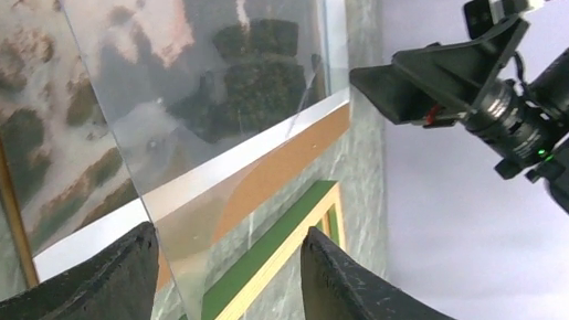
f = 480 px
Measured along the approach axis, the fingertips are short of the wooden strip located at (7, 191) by 2 centimeters.
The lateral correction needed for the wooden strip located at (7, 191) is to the left.
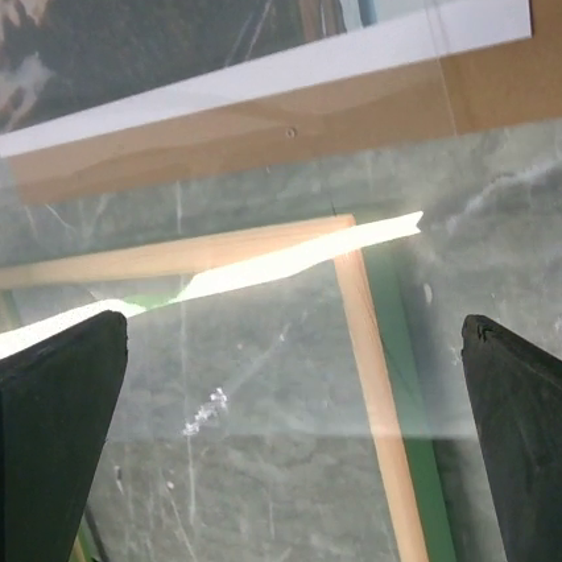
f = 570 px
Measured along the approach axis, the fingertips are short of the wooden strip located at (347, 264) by 7 centimeters.
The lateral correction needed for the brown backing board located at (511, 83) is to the right.
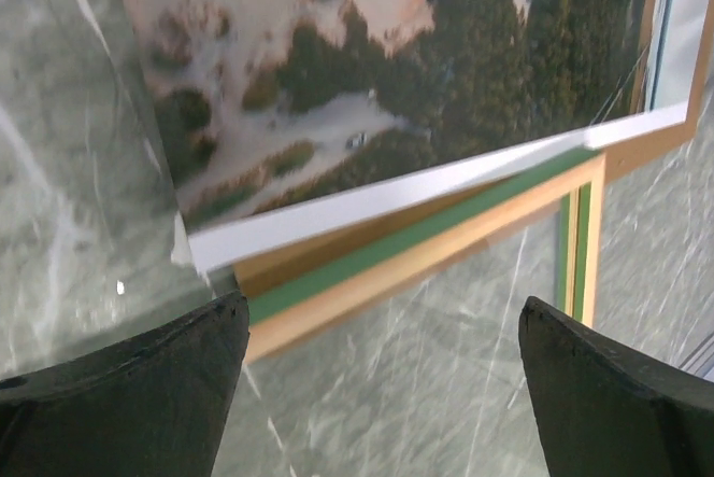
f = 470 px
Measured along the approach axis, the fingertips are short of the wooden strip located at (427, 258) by 6 centimeters.
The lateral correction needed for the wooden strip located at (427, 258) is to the right.
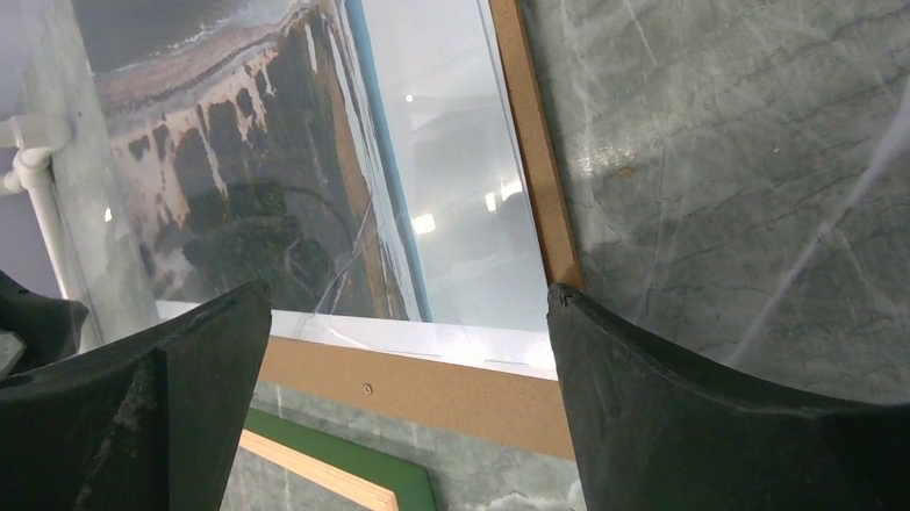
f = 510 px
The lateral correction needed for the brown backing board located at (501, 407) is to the right.
